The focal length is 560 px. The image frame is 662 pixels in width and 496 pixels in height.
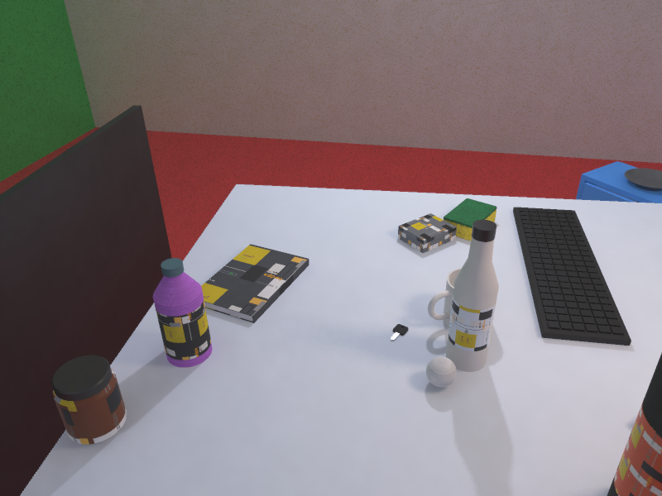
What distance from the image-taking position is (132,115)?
1.303m

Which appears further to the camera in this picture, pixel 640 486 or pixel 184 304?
pixel 184 304

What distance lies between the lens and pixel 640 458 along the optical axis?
1.818 feet

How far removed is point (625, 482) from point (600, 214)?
770 millimetres

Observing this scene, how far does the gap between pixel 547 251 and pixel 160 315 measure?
71.8 cm

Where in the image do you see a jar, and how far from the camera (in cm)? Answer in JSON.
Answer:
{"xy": [88, 399], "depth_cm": 68.3}

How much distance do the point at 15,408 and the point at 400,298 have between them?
2.284 feet

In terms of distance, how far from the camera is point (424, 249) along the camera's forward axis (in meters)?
1.097

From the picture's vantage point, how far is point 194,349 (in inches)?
32.55

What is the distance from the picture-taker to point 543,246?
108.1cm

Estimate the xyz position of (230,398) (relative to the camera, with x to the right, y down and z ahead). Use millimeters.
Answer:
(-142, 213, 783)

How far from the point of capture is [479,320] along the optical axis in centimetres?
76.8

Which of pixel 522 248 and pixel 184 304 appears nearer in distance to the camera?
pixel 184 304

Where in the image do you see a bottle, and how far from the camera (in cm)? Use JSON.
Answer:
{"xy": [182, 316], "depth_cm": 79.0}

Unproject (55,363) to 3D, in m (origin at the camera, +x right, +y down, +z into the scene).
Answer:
(-0.530, 0.222, 1.069)

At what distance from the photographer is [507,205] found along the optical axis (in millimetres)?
1270

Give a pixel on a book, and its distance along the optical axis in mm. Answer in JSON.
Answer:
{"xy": [251, 282], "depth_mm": 1002}

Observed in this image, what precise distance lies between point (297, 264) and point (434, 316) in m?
0.293

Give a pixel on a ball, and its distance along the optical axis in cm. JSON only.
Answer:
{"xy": [441, 371], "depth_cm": 76.9}

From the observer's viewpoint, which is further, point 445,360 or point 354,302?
point 354,302

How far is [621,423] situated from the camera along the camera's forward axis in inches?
28.79
